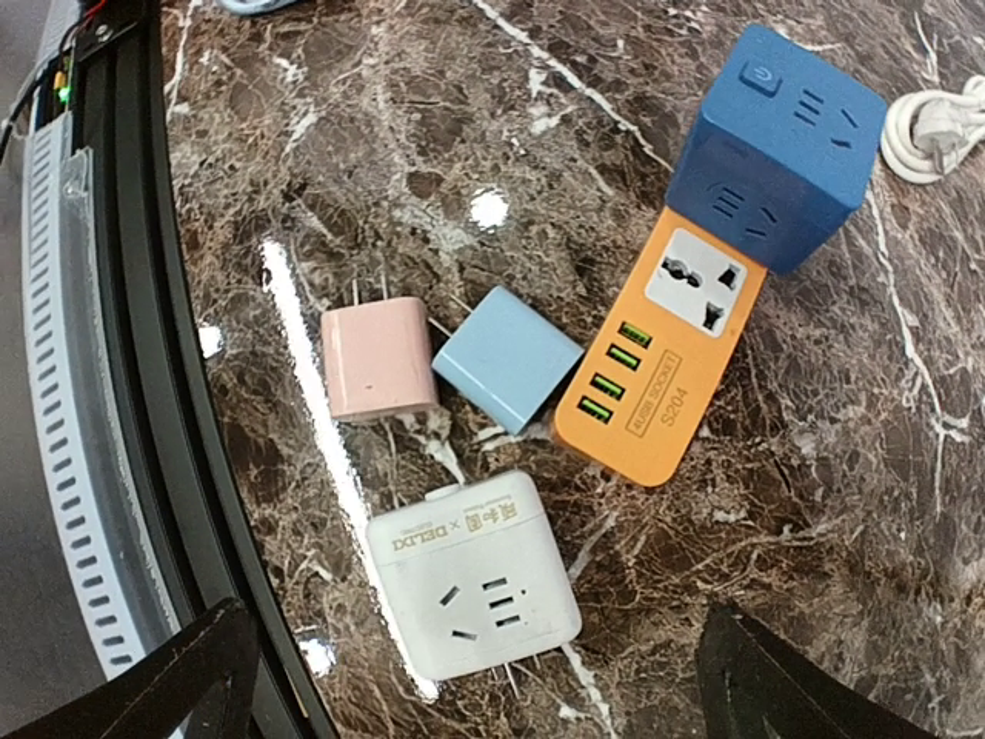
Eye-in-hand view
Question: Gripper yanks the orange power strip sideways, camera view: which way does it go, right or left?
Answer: left

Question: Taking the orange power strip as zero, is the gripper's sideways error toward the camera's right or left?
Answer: left

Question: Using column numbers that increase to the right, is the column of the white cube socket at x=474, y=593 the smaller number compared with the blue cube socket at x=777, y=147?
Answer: yes

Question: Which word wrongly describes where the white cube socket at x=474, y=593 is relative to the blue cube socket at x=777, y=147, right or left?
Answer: right

